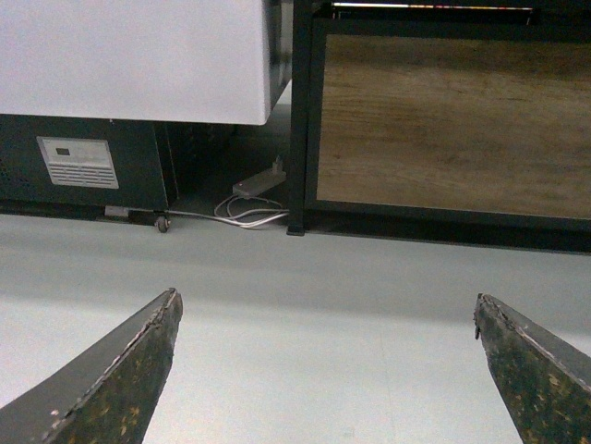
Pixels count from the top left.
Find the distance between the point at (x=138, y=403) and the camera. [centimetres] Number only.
7.9
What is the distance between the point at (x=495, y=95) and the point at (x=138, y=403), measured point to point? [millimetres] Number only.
937
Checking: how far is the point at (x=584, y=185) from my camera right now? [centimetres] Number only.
89.7
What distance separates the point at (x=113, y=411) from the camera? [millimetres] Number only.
69
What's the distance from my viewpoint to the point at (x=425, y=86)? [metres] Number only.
0.831
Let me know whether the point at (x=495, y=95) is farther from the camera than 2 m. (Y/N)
N.
